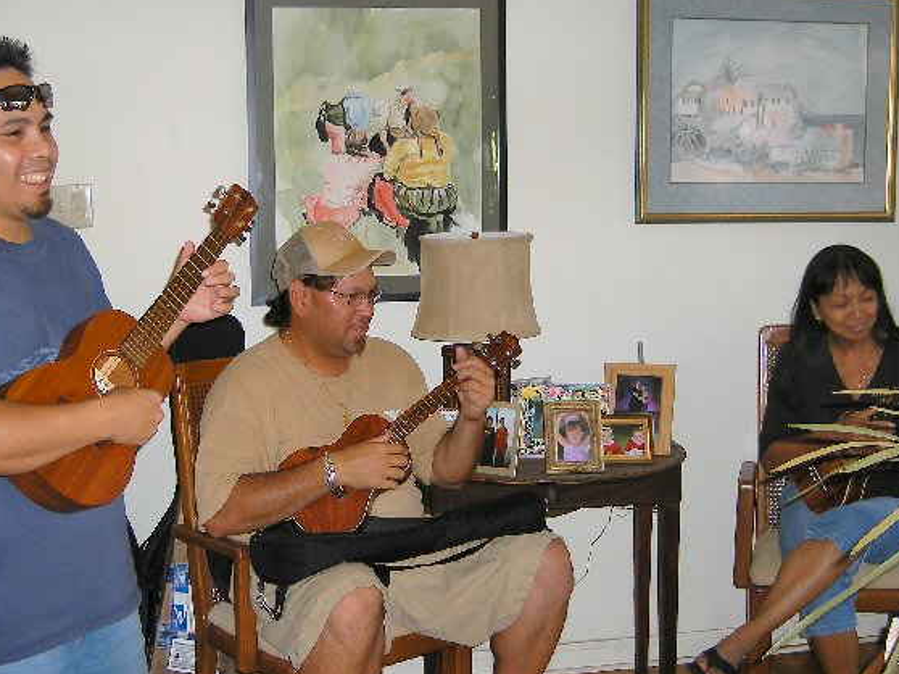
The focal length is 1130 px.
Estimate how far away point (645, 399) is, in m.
3.041
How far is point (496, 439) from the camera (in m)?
2.818
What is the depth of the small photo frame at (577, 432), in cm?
284.2
